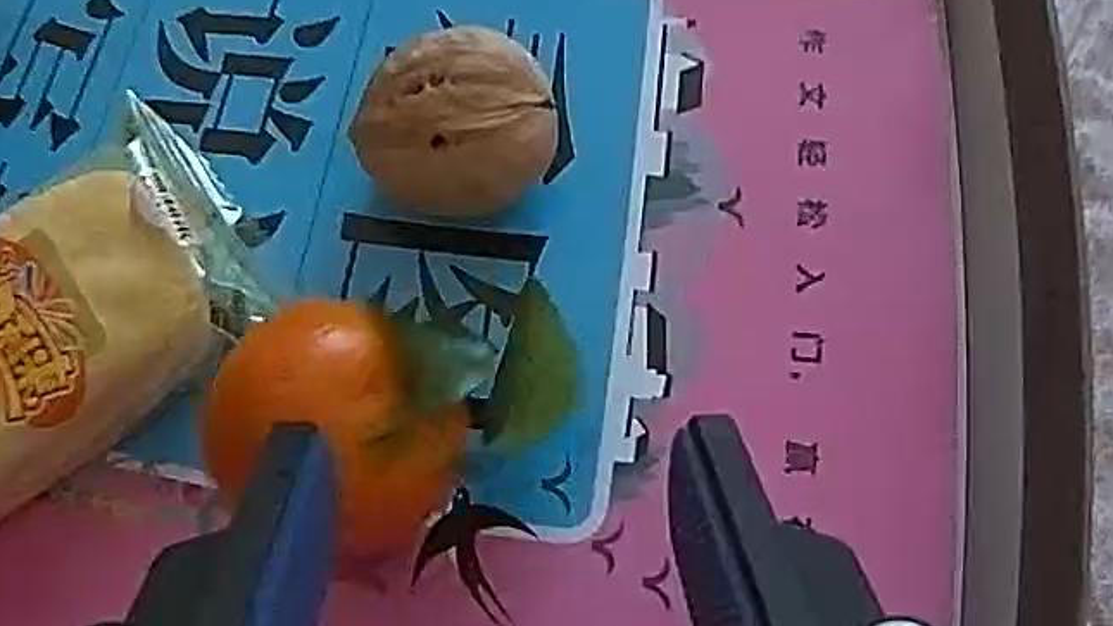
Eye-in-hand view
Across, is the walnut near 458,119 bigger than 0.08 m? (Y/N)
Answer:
N
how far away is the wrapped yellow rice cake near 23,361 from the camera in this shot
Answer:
15.3 cm
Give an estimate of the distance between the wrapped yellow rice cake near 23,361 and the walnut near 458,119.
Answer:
8.1 cm
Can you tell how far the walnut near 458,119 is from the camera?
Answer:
17.3 cm
